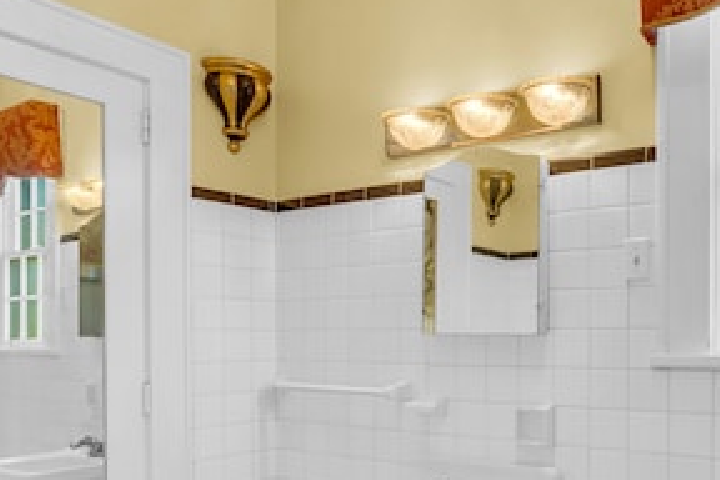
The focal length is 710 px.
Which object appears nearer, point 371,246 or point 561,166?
point 561,166

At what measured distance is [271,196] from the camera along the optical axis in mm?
2860

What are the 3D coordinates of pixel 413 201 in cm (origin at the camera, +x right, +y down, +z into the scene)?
(19, -12, 237)

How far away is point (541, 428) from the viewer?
1927 mm

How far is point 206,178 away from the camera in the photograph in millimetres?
2660

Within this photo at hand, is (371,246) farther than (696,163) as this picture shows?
Yes

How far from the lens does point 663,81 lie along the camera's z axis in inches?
71.5

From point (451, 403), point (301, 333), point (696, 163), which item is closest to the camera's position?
point (696, 163)

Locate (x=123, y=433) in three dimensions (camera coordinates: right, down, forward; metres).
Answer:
(-0.70, 0.61, 2.36)

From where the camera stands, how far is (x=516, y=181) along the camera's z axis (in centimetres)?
205

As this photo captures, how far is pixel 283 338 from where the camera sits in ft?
9.05

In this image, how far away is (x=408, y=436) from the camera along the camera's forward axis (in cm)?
228

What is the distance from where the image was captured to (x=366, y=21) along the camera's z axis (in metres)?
2.61

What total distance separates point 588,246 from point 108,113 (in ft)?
4.93

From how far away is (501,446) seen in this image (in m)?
2.04

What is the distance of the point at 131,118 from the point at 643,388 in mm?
1765

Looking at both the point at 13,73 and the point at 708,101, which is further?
the point at 13,73

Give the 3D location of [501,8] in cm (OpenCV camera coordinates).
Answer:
(44, -69, 221)

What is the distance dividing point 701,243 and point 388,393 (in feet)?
3.53

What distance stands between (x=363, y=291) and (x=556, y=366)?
78cm

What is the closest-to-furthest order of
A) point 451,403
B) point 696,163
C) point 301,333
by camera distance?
1. point 696,163
2. point 451,403
3. point 301,333

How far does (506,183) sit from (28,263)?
53.2 inches

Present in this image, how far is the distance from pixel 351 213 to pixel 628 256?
1.05 m
